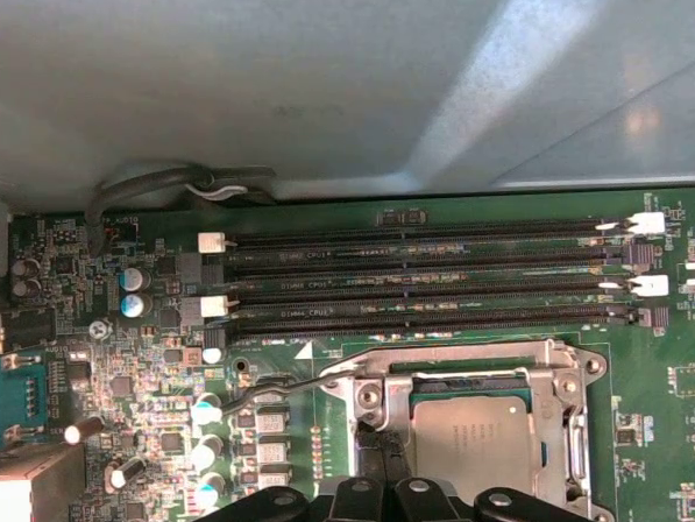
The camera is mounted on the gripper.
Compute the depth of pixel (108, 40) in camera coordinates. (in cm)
Pixel (108, 40) sits about 6.1 centimetres away.

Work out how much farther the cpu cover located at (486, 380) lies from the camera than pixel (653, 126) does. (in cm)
by 6.4 centimetres

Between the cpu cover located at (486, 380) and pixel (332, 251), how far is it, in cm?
approx 7.0 centimetres

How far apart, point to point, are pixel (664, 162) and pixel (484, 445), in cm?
Best guess: 10.5 centimetres.

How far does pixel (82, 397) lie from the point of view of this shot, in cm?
16.4 centimetres, roughly.

